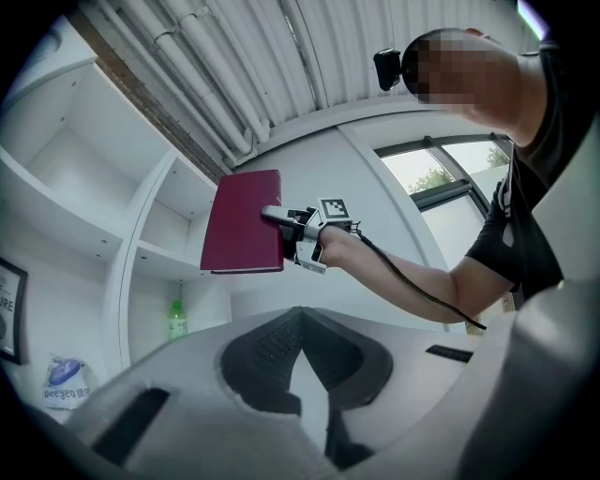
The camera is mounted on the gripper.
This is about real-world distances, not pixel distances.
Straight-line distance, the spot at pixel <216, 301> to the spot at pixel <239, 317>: 0.398 m.
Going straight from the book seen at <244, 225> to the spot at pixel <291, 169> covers 0.880 m.
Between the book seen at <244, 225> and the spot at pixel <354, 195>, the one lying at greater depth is the spot at pixel <354, 195>.
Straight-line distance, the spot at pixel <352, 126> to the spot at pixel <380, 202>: 0.853 m.
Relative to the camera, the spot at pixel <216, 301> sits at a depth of 0.384 m.
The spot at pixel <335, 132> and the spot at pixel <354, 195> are 0.753 m apart.
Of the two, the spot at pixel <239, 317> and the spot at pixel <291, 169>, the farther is the spot at pixel <291, 169>.
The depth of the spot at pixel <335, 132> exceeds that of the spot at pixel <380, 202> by 0.366 m.
